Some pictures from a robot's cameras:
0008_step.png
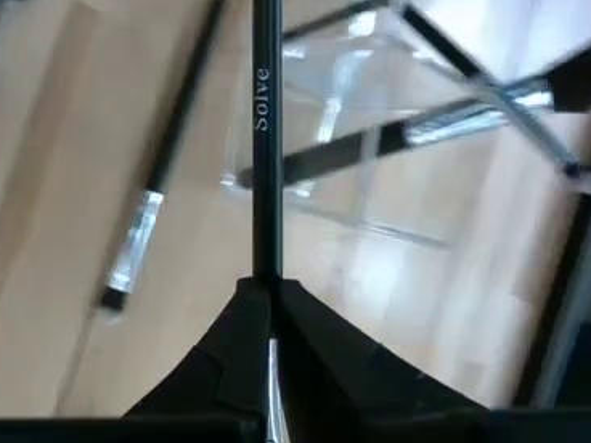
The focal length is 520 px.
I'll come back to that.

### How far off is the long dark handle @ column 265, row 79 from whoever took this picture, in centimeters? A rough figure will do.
10 centimeters

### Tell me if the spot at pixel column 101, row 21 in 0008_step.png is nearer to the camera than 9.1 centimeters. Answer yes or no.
no

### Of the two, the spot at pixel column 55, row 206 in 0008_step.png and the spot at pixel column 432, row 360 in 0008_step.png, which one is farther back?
the spot at pixel column 432, row 360 in 0008_step.png

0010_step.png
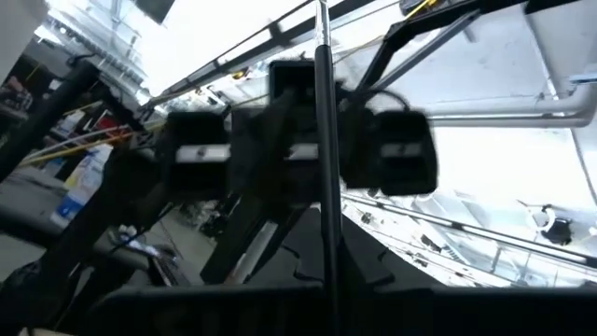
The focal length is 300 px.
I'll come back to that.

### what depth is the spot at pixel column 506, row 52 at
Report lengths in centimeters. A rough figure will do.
223 centimeters

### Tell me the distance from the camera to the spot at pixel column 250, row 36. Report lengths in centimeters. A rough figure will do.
234 centimeters

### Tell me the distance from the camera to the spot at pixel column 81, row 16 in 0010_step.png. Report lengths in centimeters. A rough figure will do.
395 centimeters

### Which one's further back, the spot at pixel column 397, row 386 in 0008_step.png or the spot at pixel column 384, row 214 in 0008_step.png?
the spot at pixel column 384, row 214 in 0008_step.png

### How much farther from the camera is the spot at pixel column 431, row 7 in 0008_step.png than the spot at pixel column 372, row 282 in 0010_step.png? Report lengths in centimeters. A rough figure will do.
23 centimeters

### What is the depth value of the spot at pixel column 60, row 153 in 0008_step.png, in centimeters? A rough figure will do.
18 centimeters

